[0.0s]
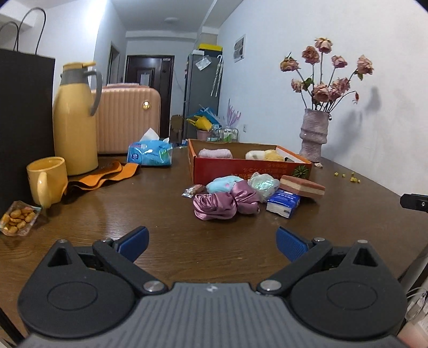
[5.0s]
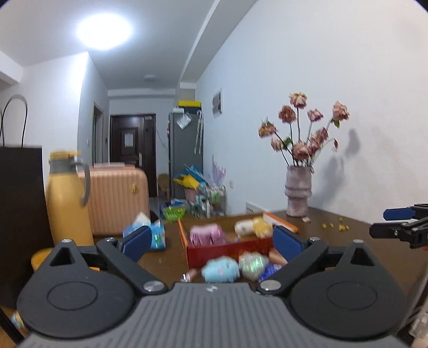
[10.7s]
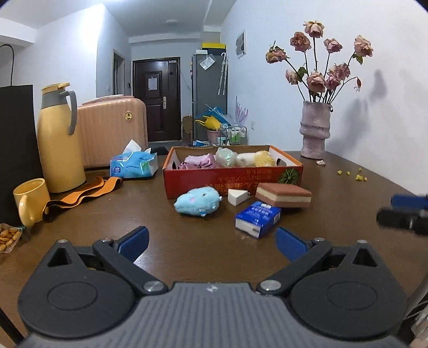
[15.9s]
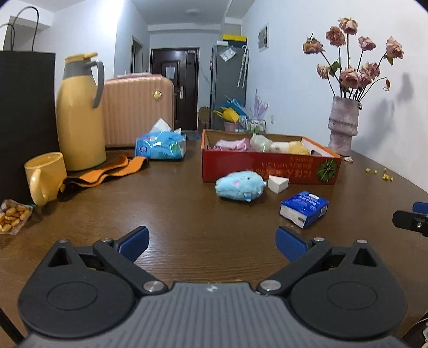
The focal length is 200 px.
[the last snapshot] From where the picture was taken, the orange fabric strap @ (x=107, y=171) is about 43 cm away.
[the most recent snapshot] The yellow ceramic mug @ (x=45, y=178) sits 27 cm from the camera.
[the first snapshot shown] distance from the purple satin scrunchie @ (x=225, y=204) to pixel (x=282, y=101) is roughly 138 cm
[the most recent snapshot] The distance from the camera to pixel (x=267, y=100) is 213 cm.
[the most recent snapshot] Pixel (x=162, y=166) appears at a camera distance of 49 cm.
